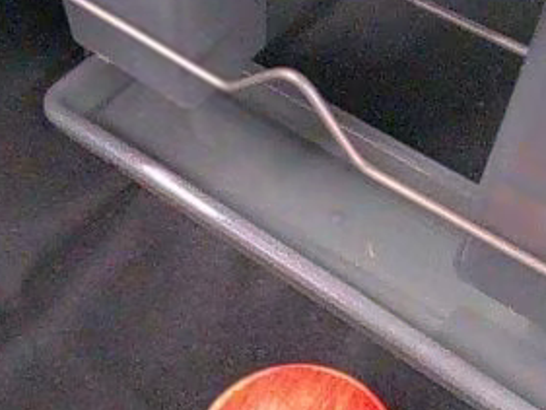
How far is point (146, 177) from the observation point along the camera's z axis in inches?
10.50

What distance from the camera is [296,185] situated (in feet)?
0.903

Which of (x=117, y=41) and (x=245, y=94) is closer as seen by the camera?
(x=117, y=41)

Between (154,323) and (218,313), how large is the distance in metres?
0.022

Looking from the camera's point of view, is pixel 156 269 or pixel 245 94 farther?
pixel 245 94

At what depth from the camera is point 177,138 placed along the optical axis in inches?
11.22

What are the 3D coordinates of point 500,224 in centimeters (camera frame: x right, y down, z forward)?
(5.5, 0.5, 18.8)

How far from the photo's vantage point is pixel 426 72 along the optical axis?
0.317 m

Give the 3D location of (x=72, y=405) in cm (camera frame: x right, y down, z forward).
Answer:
(-6.4, 6.4, 23.9)

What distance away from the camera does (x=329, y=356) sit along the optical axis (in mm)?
250

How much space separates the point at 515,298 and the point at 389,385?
5.6 centimetres

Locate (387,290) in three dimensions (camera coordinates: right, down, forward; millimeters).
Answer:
(38, 29, 255)

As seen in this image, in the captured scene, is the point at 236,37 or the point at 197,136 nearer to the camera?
the point at 236,37

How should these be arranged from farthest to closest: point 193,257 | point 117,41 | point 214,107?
point 214,107, point 193,257, point 117,41

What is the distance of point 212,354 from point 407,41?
0.159 m

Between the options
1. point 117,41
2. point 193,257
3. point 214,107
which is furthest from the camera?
point 214,107

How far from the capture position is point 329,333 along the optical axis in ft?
0.833

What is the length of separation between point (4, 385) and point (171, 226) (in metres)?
0.078

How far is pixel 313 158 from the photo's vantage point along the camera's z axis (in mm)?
281

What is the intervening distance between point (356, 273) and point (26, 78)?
159mm

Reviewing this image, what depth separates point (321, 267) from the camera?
25.9cm

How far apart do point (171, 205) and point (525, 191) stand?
138 millimetres

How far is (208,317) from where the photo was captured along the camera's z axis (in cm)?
25.5
